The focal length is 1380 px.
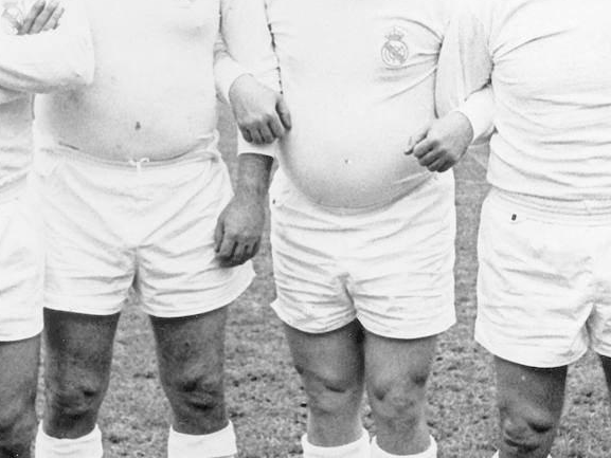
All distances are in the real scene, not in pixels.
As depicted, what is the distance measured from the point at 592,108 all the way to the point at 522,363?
28.9 inches

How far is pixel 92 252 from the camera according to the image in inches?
161

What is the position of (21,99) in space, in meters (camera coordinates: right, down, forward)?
(-0.79, -0.36, 3.85)

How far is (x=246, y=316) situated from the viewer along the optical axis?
7745 millimetres

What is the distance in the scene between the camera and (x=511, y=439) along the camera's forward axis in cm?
397

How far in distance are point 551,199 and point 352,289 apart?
0.69 m

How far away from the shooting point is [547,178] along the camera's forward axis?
3815mm

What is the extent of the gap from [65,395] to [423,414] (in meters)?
1.08

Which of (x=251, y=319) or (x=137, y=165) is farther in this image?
(x=251, y=319)

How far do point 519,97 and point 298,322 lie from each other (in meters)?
0.98

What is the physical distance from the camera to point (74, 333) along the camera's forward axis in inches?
163

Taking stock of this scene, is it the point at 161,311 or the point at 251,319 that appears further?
the point at 251,319

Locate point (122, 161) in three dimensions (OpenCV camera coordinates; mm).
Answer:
(-542, -201, 4097)

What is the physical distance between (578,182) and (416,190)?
582 millimetres

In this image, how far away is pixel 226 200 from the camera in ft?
14.0

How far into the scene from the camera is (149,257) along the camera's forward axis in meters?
4.10

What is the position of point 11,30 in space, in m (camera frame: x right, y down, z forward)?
(-0.79, -0.54, 3.72)

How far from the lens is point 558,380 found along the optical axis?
3.91 metres

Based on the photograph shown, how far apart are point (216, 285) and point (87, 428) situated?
595mm

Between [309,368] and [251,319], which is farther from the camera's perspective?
[251,319]

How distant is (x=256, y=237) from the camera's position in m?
4.20
